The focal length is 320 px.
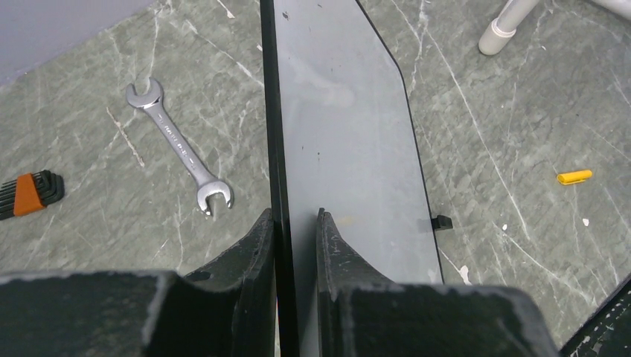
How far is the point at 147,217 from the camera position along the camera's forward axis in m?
0.391

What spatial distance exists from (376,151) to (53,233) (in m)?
0.397

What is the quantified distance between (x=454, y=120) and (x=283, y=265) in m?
0.396

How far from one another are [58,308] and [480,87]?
520 mm

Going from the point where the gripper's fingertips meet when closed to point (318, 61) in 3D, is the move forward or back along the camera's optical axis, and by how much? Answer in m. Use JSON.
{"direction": "forward", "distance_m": 0.036}

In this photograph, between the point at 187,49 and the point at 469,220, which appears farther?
the point at 187,49

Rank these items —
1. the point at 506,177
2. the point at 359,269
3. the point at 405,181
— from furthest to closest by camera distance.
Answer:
the point at 506,177, the point at 405,181, the point at 359,269

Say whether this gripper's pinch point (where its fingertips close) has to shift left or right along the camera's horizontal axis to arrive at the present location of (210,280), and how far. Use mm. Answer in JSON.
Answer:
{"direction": "left", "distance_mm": 17}

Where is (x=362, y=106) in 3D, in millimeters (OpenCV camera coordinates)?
(35, -54, 237)

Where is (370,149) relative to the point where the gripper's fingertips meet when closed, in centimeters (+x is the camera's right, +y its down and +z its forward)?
(4.7, -4.0, 8.6)

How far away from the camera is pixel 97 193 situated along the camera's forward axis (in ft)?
1.306

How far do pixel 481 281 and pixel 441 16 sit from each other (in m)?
0.389

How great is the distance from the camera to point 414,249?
0.281 metres

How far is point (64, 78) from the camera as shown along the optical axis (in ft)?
1.456

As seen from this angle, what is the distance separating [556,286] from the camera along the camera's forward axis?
1.247ft

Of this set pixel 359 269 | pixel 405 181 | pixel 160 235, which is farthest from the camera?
pixel 160 235

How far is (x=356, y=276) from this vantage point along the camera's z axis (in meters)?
0.078

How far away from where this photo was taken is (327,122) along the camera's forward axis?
0.177 m

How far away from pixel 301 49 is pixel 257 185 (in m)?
0.257

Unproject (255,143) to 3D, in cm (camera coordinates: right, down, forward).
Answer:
(-7.8, -4.8, 42.3)

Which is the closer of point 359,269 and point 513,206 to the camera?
point 359,269

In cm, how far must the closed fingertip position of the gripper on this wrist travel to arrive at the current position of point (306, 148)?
3.3

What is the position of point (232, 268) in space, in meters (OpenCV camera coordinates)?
(-0.021, 0.022, 0.082)

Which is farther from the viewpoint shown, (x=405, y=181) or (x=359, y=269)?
(x=405, y=181)

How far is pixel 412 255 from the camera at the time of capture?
272 millimetres

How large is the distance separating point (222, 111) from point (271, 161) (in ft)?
1.082

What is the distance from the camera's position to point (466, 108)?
1.464ft
